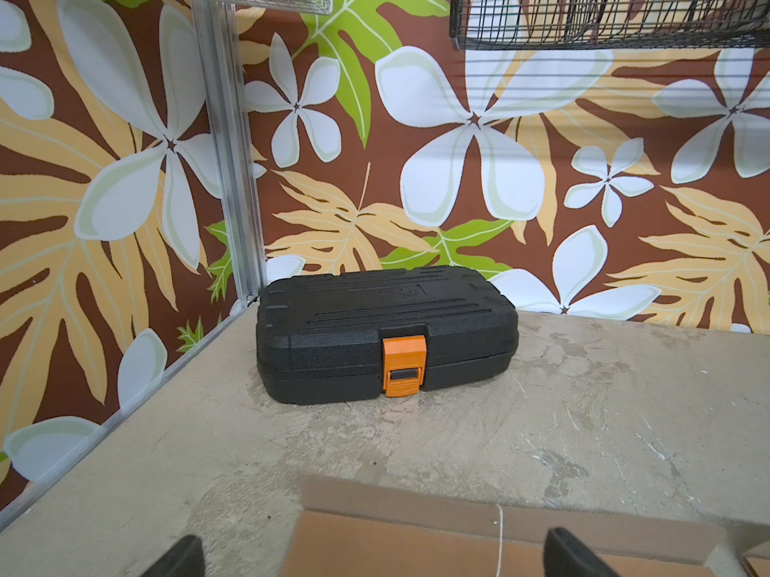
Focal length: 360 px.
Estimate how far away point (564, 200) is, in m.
0.446
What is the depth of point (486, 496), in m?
0.239
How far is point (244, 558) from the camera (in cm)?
20.2
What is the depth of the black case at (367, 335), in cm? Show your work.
Real size ≈ 22.8 cm
Opposite edges: (256, 343), (516, 325)
Apparent size = √((516 - 256)² + (343 - 325)²) = 261 px
Distance = focal length · real size / apparent size = 360 · 22.8 / 261 = 31.4 cm
